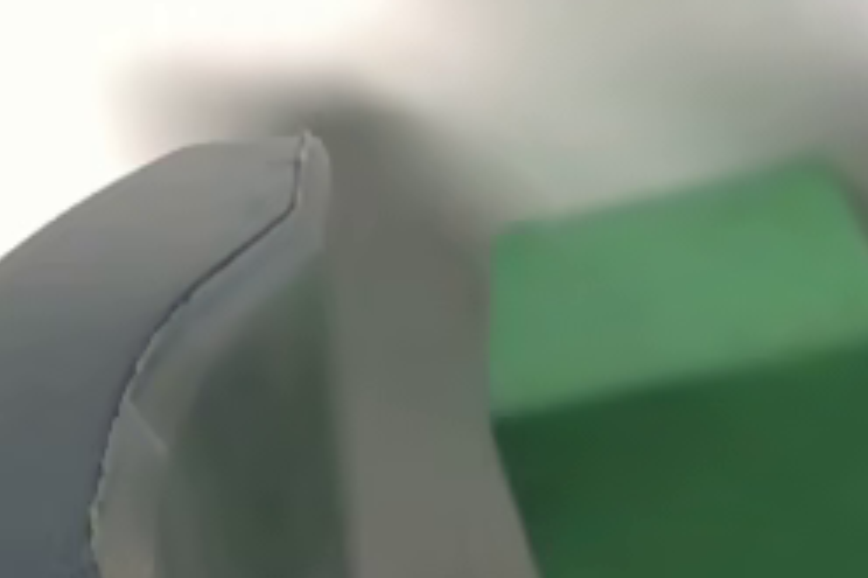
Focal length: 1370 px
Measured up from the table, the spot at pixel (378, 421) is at 0 mm.
